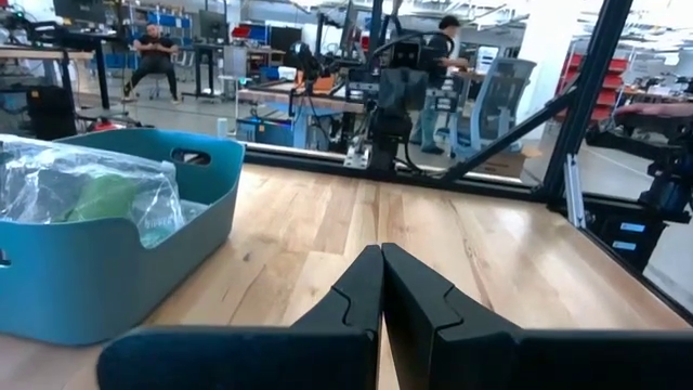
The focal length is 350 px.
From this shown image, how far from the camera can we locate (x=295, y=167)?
0.772 metres

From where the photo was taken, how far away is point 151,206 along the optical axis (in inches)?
14.39

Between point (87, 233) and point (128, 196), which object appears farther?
point (128, 196)

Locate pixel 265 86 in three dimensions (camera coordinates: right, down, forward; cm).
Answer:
(-57.8, -78.1, 244.6)

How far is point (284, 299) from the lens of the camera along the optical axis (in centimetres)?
36.5

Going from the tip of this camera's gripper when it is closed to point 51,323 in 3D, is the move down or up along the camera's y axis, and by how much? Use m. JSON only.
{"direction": "down", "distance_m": 0.076}

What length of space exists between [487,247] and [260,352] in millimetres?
537

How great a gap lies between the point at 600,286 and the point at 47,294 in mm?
585

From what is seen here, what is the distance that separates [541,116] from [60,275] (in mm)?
762

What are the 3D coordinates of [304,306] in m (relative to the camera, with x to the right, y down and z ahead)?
(-0.045, 0.111, 0.359)

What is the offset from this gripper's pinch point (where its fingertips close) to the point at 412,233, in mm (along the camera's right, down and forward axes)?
(87, 35, 428)

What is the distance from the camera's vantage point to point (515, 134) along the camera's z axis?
0.702 metres

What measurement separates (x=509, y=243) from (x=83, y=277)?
0.529 m

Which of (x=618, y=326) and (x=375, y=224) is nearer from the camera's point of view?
(x=618, y=326)

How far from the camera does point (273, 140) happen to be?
254.3cm

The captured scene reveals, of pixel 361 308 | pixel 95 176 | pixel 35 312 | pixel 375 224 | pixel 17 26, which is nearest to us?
pixel 361 308

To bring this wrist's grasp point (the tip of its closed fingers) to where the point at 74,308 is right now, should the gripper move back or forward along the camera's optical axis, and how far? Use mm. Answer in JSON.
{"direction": "forward", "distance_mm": 148}

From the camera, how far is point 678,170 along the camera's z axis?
0.713m

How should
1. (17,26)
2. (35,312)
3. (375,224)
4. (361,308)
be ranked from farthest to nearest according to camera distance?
(17,26) > (375,224) > (35,312) > (361,308)

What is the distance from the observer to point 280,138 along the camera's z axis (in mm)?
2505

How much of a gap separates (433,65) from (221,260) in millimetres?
439

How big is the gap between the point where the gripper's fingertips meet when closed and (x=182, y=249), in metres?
0.289

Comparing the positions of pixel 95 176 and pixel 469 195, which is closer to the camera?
pixel 95 176

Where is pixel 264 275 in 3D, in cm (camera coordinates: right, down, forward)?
(-9.5, 8.8, 39.9)

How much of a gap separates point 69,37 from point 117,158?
4250 millimetres

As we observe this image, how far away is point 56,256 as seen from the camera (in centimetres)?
23.3

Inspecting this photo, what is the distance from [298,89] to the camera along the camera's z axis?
7.639ft
